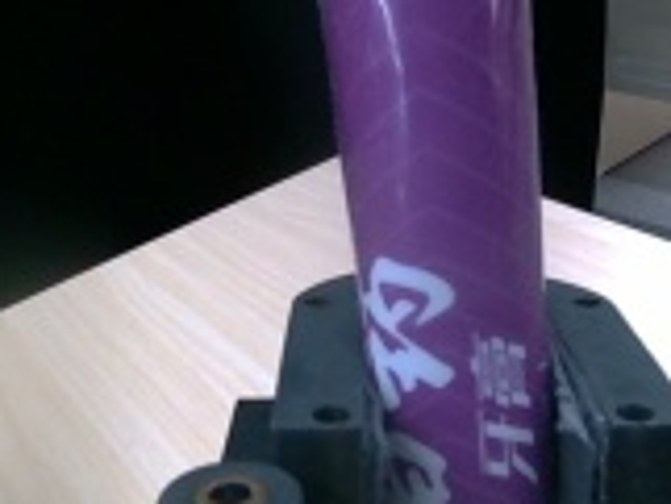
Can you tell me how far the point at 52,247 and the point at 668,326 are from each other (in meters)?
0.60

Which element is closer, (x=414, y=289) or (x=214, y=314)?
(x=414, y=289)

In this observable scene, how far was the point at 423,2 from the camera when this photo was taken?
0.265 feet

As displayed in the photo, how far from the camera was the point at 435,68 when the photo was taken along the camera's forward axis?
0.08 metres

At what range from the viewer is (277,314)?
515 mm

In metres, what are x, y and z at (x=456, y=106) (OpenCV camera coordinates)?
(0.011, -0.013, 0.082)

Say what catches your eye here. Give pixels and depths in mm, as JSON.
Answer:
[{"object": "tube", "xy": [448, 301], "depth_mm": 83}]

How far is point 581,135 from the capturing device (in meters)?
1.42

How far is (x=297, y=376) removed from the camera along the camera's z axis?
0.275 feet

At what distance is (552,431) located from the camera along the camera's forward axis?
85mm

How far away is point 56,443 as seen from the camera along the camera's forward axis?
45.0 cm

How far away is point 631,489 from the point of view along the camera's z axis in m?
0.07

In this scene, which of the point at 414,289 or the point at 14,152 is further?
the point at 14,152

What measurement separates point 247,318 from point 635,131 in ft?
5.52

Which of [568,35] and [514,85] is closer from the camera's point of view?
[514,85]

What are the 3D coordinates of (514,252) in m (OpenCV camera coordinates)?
(0.017, 0.000, 0.084)

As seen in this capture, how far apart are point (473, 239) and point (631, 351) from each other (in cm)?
2.0

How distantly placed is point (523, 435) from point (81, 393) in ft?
1.43
